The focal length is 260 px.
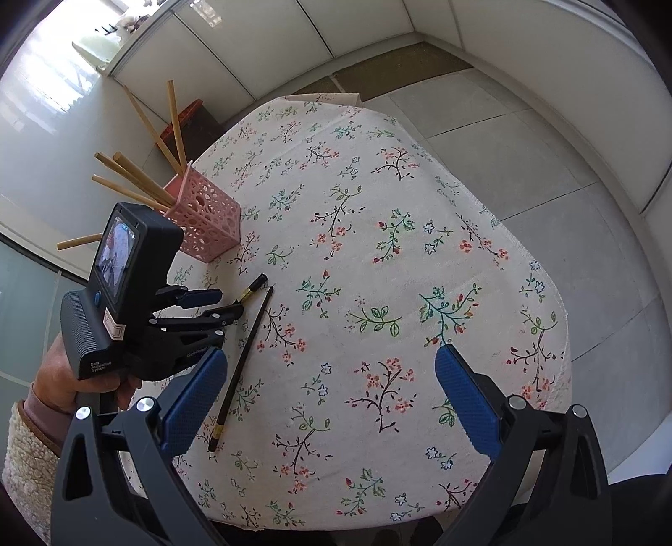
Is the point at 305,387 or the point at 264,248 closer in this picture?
the point at 305,387

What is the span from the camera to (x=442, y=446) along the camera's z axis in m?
0.139

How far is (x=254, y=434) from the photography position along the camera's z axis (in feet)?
0.669

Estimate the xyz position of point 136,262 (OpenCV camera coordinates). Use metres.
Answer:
(-0.112, -0.009, 0.118)

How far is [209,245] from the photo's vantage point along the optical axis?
0.293 m

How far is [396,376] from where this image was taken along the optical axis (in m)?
0.173

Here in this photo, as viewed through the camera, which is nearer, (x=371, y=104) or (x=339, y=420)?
(x=339, y=420)

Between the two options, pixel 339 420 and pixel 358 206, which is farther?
pixel 358 206

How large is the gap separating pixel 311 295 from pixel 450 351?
5.87 inches

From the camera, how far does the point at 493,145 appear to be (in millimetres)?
471

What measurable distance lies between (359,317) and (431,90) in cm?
81.0

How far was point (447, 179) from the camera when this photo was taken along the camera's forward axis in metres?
0.244

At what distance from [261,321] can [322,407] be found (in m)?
0.103

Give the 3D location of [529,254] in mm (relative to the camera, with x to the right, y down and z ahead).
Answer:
(164, -19, 169)

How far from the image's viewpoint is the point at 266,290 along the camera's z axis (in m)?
0.256

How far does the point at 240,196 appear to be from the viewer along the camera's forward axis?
0.343 meters

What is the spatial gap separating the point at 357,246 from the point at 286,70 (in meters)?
1.087

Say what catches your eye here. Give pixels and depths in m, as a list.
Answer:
- round table (420, 252): 0.199 m
- tiled floor (525, 126): 0.442 m
- dark red bin (189, 116): 0.703 m
- holder (206, 219): 0.258 m
